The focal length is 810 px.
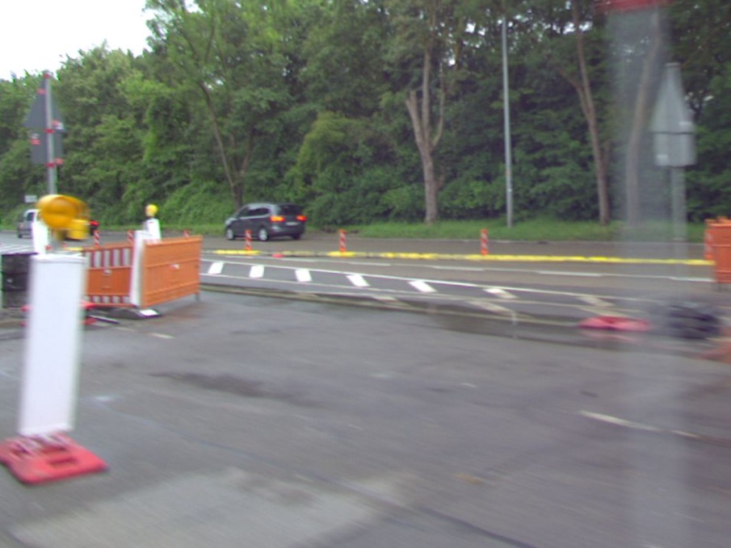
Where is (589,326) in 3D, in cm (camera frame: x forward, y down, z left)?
(949, 62, -268)

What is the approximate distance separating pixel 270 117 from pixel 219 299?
31.2m

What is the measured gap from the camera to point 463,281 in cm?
1549

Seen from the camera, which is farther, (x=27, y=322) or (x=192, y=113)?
(x=192, y=113)

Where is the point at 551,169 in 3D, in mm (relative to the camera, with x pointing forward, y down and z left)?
(31572, -4054, -7475)

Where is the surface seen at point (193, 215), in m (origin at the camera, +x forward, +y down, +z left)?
(50.58, -3.52, 10.24)

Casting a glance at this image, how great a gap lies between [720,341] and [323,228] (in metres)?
32.1

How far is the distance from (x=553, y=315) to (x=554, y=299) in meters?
1.28

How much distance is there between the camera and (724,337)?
8.51 metres

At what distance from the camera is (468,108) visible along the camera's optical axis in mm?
36819

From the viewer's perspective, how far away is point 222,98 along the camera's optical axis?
45.4 metres

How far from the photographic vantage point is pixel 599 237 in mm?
26052

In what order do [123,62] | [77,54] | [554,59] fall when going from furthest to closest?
[77,54] > [123,62] > [554,59]

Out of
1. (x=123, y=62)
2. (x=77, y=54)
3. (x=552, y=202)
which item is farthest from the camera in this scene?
(x=77, y=54)

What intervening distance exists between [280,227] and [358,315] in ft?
79.3

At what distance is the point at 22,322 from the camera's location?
13.9 metres

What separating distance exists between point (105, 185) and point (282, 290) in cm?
4659

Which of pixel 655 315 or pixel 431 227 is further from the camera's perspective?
pixel 431 227

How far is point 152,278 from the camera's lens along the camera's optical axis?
41.5ft

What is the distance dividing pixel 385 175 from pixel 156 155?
82.1 ft

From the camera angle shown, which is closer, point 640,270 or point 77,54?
point 640,270

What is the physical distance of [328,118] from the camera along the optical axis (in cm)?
3925

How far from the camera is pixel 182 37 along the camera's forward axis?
41223 mm
